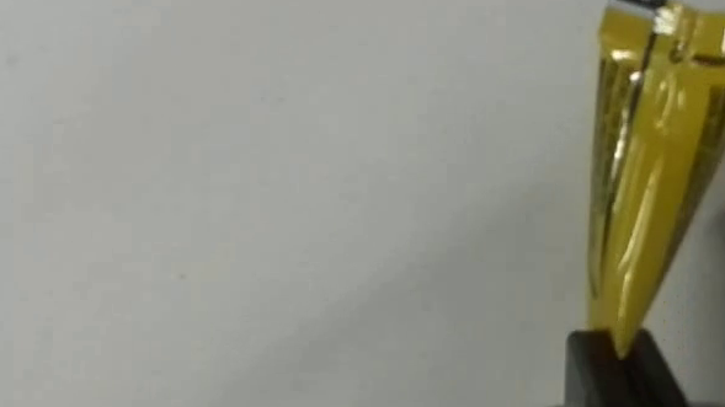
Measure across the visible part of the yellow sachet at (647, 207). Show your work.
Actual size: about 5.8 cm
Opposite edges: (615, 346), (695, 10)
Apparent size = sqrt((695 - 615)^2 + (346 - 10)^2) = 345 px
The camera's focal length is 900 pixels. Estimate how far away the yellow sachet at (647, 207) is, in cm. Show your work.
Distance from the camera = focal length * actual size / apparent size = 900 * 5.8 / 345 = 15.1 cm
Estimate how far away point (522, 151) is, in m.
0.203
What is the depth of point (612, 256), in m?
0.154
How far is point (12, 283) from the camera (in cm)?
22.7
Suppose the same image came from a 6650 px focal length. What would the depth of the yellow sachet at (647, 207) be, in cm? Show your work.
Distance from the camera = focal length * actual size / apparent size = 6650 * 5.8 / 345 = 111.8 cm
